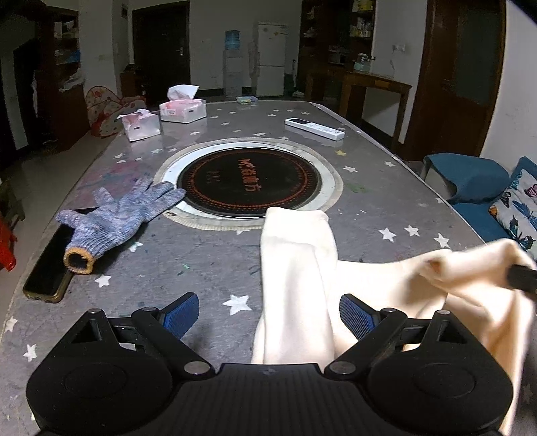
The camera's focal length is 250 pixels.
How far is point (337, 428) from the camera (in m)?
0.039
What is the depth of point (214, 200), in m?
0.343
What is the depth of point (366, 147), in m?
0.526
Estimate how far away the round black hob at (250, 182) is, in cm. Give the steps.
Actual size ≈ 22.9 cm
Edges: (177, 186), (320, 179)
Size in pixels = √((320 - 177)² + (186 - 179)²) = 143 px
Distance from the camera = focal length · actual size / size in pixels = 250 · 22.9 / 143 = 40.0 cm
